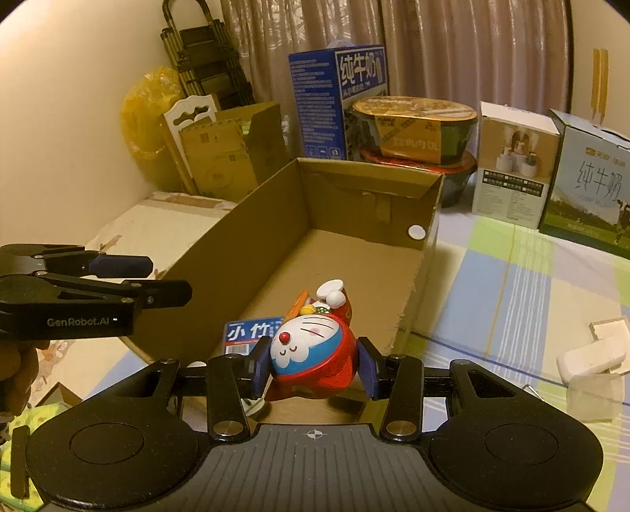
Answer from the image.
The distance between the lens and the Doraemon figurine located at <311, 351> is 4.5 inches.
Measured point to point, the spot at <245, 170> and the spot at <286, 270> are 32.8 inches apart.
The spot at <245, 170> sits 43.9 inches from the camera.
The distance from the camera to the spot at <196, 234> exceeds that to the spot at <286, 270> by 25.1 inches.
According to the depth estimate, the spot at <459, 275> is 14.6 inches from the camera.
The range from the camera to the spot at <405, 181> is 13.6 inches.
